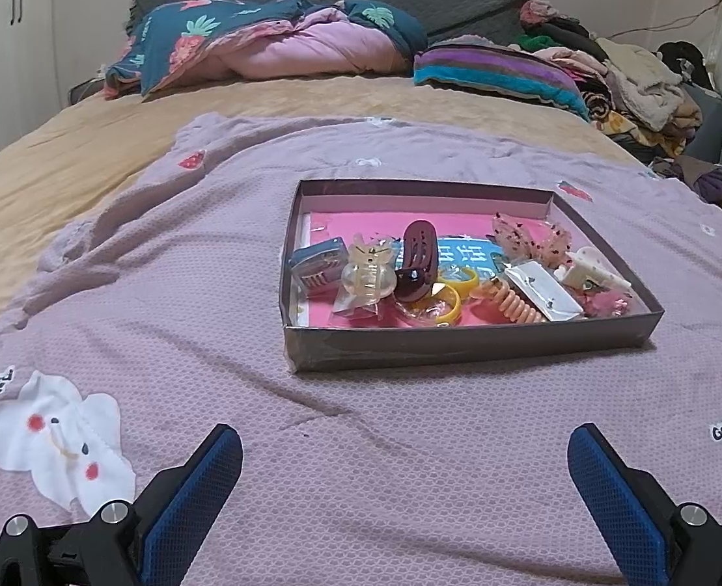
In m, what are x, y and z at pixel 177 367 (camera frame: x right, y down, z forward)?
(-0.126, 0.048, 0.251)

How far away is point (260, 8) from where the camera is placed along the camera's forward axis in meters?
1.083

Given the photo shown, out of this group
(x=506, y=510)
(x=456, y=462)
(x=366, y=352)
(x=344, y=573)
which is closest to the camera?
(x=344, y=573)

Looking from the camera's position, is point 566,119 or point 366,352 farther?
point 566,119

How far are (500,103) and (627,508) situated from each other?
48.20 inches

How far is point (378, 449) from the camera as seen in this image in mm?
217

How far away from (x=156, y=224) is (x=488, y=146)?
547mm

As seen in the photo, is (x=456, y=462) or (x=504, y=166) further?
(x=504, y=166)

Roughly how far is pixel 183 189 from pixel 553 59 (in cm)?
163.3

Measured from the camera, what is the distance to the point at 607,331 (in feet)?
0.871

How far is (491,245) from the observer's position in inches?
15.30

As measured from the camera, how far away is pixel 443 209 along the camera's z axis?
17.32 inches

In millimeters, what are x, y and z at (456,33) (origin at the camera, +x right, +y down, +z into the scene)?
(451, -1352, 1716)

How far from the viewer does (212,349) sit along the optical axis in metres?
0.265

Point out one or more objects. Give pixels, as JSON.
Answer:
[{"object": "orange spiral hair tie", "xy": [511, 306]}, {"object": "yellow plastic ring", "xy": [449, 306]}, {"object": "dark maroon oval hair clip", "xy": [420, 261]}]

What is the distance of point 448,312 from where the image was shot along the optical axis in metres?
0.297

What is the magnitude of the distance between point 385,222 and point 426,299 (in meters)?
0.140

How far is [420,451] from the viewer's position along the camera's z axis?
21.6 centimetres
